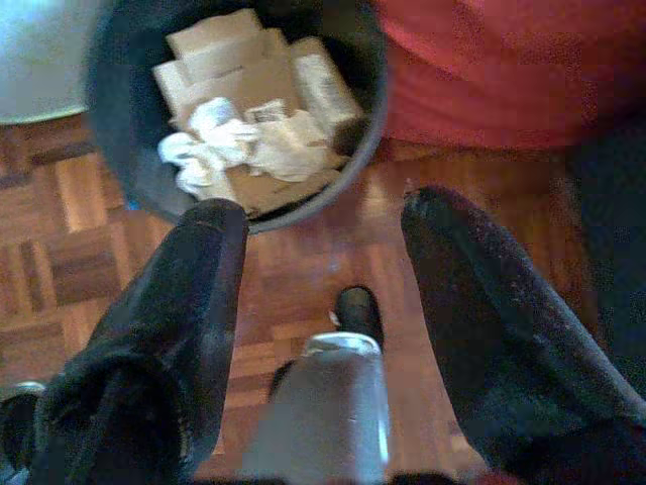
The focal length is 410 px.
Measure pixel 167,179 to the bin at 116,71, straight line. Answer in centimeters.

12.4

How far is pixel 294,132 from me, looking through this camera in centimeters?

53.1

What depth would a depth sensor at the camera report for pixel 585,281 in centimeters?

62.1

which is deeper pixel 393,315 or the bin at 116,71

pixel 393,315

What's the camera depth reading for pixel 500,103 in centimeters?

49.0

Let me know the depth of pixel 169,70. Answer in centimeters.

47.4

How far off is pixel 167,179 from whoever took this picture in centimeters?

48.5

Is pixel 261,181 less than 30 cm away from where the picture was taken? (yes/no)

no

